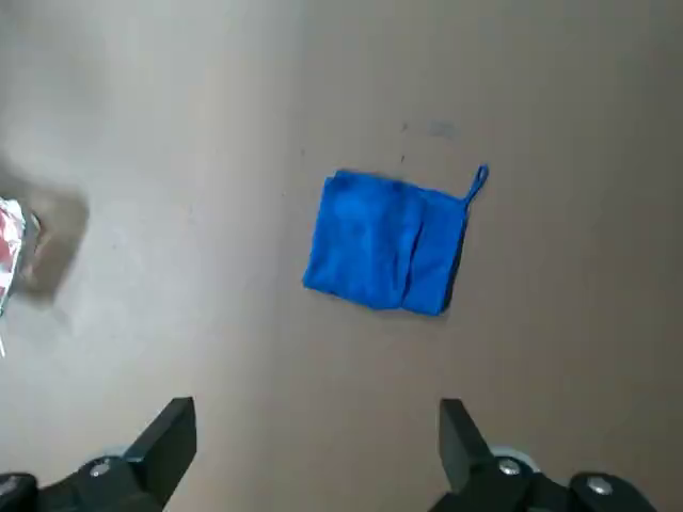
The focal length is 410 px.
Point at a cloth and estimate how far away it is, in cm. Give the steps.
Position in the image: (387, 237)
Endpoints: (319, 212), (461, 244)
Apparent size = √((461 - 319)² + (244 - 212)²) = 146 px
Physical size ≈ 17.0 cm
Depth = focal length × physical size / apparent size = 410 × 17.0 / 146 = 47.7 cm
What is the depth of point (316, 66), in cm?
47.3
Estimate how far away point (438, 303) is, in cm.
48.4
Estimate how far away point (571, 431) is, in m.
0.508
